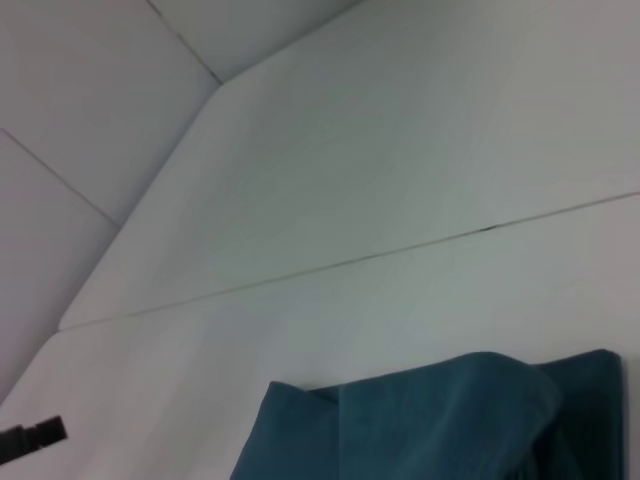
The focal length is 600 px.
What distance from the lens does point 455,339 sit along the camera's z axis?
0.387m

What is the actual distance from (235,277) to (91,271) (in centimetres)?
48.4

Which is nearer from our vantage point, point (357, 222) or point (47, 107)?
point (357, 222)

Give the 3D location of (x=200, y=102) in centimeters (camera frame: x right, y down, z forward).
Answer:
(-25.9, -29.2, 125.9)

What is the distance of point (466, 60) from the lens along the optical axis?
643 millimetres

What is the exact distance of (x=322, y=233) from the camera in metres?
0.588

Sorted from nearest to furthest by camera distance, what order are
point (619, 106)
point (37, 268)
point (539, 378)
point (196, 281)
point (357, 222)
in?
point (539, 378)
point (619, 106)
point (357, 222)
point (196, 281)
point (37, 268)

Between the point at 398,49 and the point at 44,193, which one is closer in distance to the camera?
the point at 398,49

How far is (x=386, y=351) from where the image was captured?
0.420 metres

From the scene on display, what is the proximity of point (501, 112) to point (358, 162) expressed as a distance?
16.4 cm

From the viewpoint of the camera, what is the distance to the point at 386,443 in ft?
1.155

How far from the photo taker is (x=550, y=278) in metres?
0.373

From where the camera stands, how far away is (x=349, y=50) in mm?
908

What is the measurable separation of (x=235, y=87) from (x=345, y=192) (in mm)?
666

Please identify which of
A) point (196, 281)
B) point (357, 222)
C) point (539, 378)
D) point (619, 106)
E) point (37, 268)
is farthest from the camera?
point (37, 268)

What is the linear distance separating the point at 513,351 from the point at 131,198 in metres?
0.899

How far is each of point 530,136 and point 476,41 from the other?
22.0cm

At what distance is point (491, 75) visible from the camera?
0.589 metres

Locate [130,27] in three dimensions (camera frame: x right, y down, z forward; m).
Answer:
(-0.370, -0.411, 1.162)

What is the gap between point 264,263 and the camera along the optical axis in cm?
62.3

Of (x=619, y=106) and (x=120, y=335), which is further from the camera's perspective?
(x=120, y=335)

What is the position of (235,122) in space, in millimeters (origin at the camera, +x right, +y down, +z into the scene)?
(-153, -205, 1029)

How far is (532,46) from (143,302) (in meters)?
0.527
